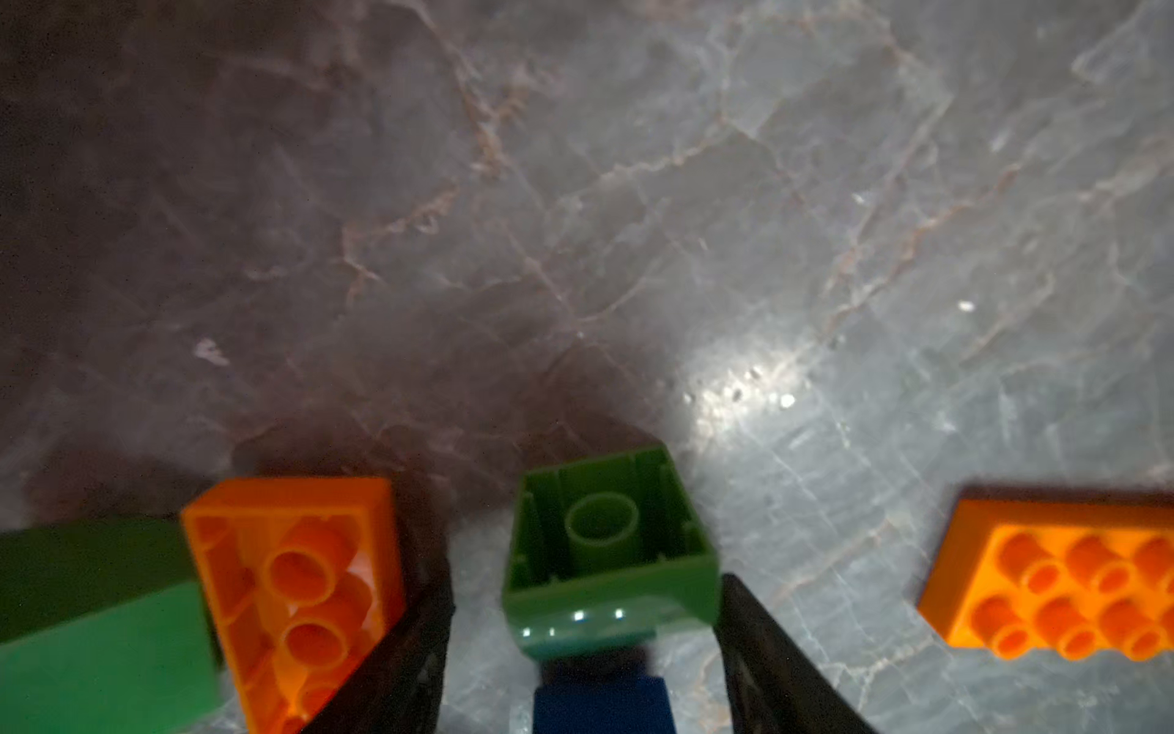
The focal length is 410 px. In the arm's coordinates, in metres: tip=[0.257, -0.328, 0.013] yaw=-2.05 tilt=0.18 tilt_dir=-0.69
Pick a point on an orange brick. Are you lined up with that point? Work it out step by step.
Orange brick: pixel (298, 583)
Spot straight below the gripper: (578, 588)
Gap right in the picture: about -0.054 m
Gap up in the picture: about 0.015 m
Picture right, in the arm's axes = (cos(yaw), sin(yaw)) = (cos(-2.05), sin(-2.05)) = (-0.461, -0.887)
Picture up, in the arm's axes = (-sin(yaw), cos(yaw)) = (0.887, -0.461)
Move = gap right * picture right + gap up * picture up = -0.054 * (-0.461, -0.887) + 0.015 * (0.887, -0.461) = (0.038, 0.041) m
Target = tip + move = (0.257, -0.328) + (0.038, 0.041) = (0.295, -0.287) m
Length of the move = sqrt(0.038^2 + 0.041^2) = 0.056 m
Lined up (within 0.02 m)? 0.056 >= 0.02, so no
